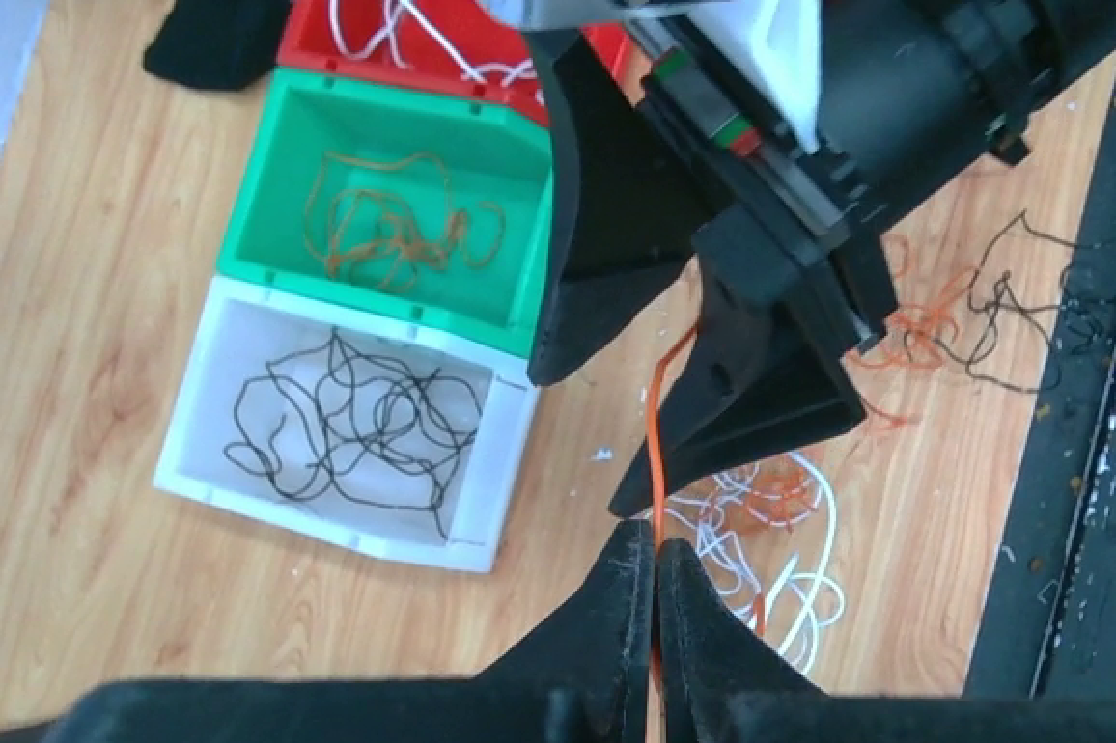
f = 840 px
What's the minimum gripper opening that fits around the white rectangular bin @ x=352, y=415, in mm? 118 millimetres
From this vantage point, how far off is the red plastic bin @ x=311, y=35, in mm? 464 millimetres
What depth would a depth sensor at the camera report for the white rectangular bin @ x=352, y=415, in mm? 508 millimetres
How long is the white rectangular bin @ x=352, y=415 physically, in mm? 187 millimetres
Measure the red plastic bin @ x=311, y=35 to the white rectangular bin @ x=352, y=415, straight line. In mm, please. 217 millimetres
